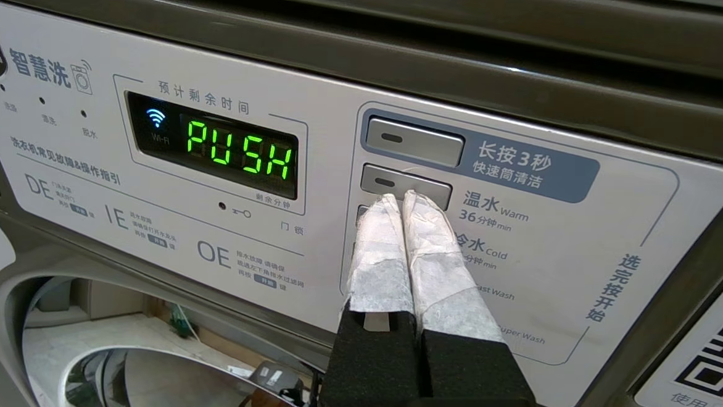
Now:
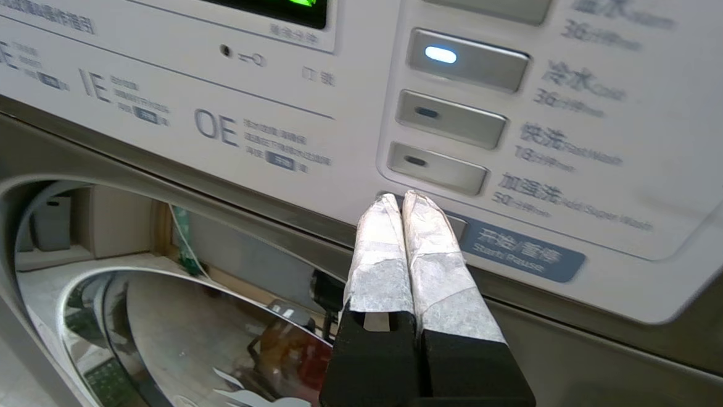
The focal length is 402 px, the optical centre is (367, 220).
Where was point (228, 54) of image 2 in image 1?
[224, 208]
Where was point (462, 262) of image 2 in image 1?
on the gripper
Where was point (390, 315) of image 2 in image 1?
on the gripper
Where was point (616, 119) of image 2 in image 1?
[506, 271]
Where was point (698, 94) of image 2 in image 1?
[555, 260]
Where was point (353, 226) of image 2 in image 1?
[325, 330]
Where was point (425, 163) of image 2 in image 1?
hidden
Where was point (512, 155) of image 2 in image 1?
hidden
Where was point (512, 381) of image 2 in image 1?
on the gripper
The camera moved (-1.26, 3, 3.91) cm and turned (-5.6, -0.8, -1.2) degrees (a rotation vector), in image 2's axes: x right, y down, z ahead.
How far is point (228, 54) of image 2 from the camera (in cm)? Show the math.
Same point in image 1: (224, 208)
Lens distortion: small
Corrected for the turn = (224, 208) rotated by (5.6, 0.8, 1.2) degrees = (230, 166)
Disparity in y = 166 - 54 = 112 px
Pixels from centre = 166 - 220 = -54 px
Depth = (focal length * move down - pixels from centre * move ahead) / disparity = (402 * 3 - (-54) * 3.91) / 112 = (1206 - (-211.14)) / 112 = 1417.14 / 112 = 12.7 cm
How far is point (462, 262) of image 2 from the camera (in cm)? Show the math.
Same point in image 1: it moves with the camera, so can't triangulate
Depth: about 10.0 cm
